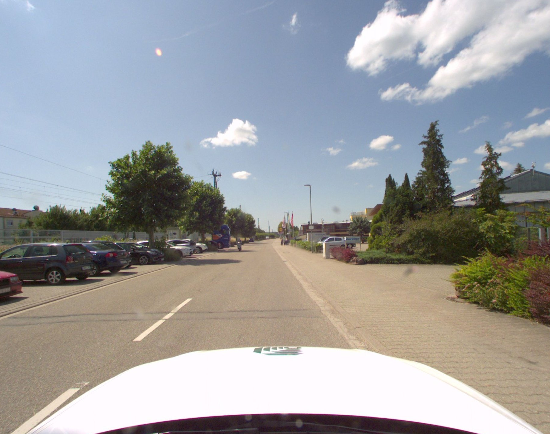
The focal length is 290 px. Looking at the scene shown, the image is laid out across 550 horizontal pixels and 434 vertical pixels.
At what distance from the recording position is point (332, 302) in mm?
6673

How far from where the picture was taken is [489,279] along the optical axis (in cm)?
566

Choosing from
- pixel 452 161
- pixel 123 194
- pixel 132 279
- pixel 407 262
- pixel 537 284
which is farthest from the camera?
pixel 123 194

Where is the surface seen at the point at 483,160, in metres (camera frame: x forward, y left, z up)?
(18.06, -12.58, 3.32)

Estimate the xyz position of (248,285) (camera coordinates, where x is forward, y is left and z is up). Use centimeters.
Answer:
(927, 87, -220)

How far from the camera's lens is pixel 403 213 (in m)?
18.7

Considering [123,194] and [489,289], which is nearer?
[489,289]

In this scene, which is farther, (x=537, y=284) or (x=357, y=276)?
(x=357, y=276)

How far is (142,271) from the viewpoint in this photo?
45.5ft

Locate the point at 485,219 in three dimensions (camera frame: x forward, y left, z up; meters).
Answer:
(15.35, -10.95, -0.14)

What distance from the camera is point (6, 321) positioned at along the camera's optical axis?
18.8 ft

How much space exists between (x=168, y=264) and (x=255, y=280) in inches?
383

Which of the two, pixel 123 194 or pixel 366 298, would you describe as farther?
pixel 123 194

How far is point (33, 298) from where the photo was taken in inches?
307

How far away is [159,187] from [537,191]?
31.9 meters

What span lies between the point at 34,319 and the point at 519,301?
933cm

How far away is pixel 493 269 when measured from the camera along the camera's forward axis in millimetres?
5897

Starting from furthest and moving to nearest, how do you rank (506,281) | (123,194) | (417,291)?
1. (123,194)
2. (417,291)
3. (506,281)

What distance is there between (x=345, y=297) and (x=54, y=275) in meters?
9.75

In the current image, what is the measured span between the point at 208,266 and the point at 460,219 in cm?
1321

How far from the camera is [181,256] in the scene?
70.3ft

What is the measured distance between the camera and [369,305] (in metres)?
6.13

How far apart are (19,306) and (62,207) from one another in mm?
51351
